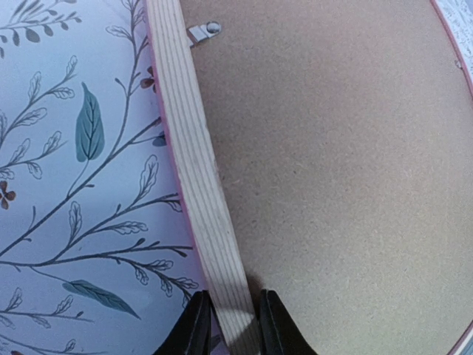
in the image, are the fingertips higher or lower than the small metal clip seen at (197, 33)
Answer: Lower
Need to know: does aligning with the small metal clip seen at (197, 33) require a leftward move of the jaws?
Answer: Yes
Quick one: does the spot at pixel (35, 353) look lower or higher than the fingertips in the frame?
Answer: Lower
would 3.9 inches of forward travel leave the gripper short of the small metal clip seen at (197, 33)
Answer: No
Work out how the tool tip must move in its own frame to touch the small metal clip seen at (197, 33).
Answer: Left: 0.7 inches / up: 4.0 inches / forward: 2.4 inches
